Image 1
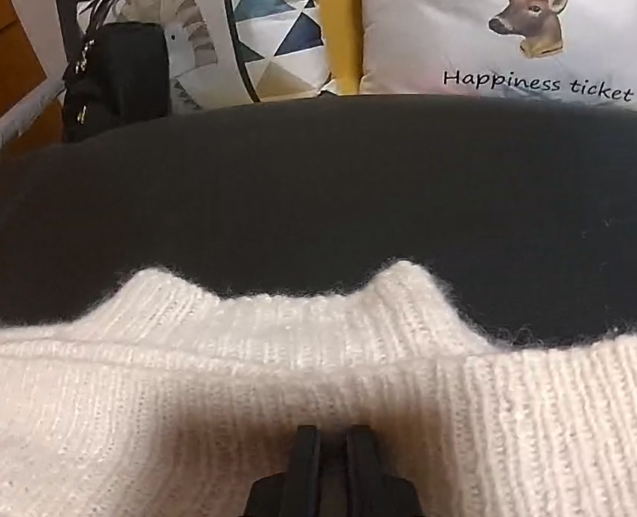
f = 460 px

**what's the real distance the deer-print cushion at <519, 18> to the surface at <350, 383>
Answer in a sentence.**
The straight-line distance between the deer-print cushion at <519, 18> and the surface at <350, 383> is 22.8 inches.

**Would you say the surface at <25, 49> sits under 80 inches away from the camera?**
Yes

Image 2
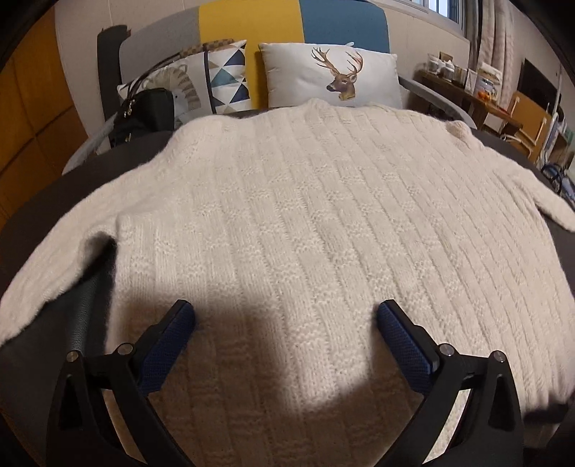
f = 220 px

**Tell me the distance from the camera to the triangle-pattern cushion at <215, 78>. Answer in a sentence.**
The z-distance from the camera to the triangle-pattern cushion at <215, 78> is 21.2 inches.

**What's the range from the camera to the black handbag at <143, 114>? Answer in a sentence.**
Relative to the camera, the black handbag at <143, 114> sits at a depth of 19.3 inches.

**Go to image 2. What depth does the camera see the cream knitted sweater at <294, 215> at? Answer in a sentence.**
The z-distance from the camera to the cream knitted sweater at <294, 215> is 5.7 inches.

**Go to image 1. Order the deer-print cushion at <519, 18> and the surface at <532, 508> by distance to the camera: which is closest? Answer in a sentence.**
When the deer-print cushion at <519, 18> and the surface at <532, 508> are compared by distance to the camera, the closer is the surface at <532, 508>.

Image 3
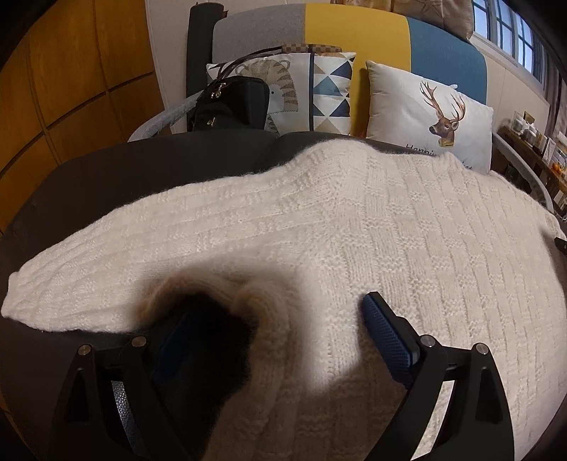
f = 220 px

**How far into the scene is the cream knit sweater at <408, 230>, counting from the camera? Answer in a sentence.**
The camera is separated from the cream knit sweater at <408, 230> by 5.4 inches.

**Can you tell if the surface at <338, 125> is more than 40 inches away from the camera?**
No

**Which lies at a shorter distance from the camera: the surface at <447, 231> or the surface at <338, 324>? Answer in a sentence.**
Of the surface at <447, 231> and the surface at <338, 324>, nearest the camera position is the surface at <338, 324>.

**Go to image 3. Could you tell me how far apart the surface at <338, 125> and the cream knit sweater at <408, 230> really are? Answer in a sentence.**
The vector from the surface at <338, 125> to the cream knit sweater at <408, 230> has a length of 22.6 inches.

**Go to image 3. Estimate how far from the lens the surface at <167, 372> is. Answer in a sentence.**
The depth of the surface at <167, 372> is 2.5 inches.

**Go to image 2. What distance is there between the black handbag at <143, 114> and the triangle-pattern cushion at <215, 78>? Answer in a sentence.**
The estimated distance from the triangle-pattern cushion at <215, 78> to the black handbag at <143, 114> is 9.9 inches.

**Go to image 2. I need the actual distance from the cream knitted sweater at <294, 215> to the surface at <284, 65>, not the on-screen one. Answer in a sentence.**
Between the cream knitted sweater at <294, 215> and the surface at <284, 65>, the distance is 27.1 inches.

